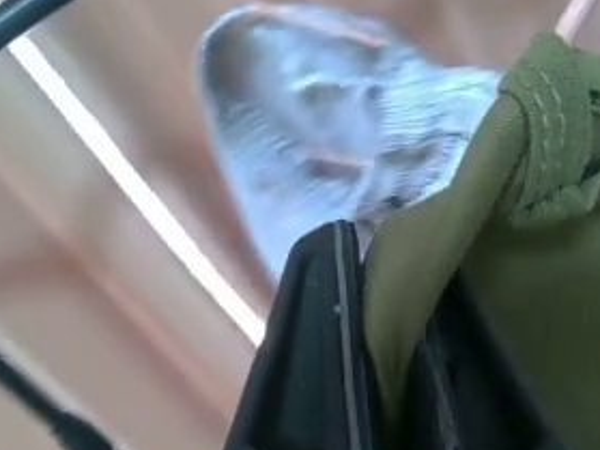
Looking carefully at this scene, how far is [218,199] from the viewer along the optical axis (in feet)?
2.43

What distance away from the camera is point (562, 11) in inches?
28.41

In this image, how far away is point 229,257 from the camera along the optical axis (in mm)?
772

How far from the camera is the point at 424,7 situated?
26.82 inches

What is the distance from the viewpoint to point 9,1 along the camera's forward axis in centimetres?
43.9

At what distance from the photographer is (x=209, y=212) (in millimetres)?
743

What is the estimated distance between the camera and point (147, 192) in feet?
2.33
